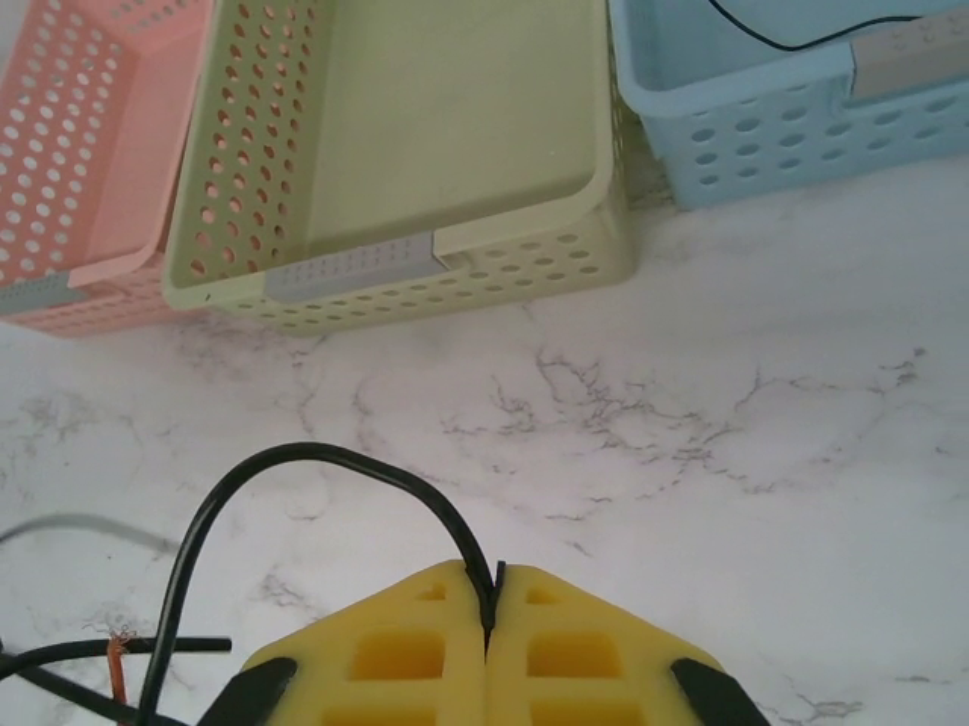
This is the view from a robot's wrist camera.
(1) On screen, is the grey label strip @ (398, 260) positioned down or up compared with the pink basket @ (102, 71)?
Options: up | down
Solution: down
(2) As the image shows it, is the blue basket @ (745, 120) left or right of the grey label strip?
Options: right | left
Solution: right
(3) Seen from the wrist camera, is moving the blue basket @ (745, 120) toward the pink basket @ (102, 71) a move to the right or to the left?
Options: right | left
Solution: left
(4) Is the grey label strip narrow enough relative to a 1.5 inches gripper opening?
Options: No | Yes
Solution: Yes
(5) Considering only the image's vertical axis, to reach the grey label strip, which way does the blue basket @ (745, 120) need to move?
Options: up | down
Solution: down
(6) Judging by depth from the camera, is the pink basket @ (102, 71) closer or farther than the grey label strip?
Options: closer | farther
Solution: farther
(7) Against the blue basket @ (745, 120), is the pink basket @ (102, 71) nearer to or farther from the camera? Reply closer or farther.
Options: closer | farther
Solution: farther
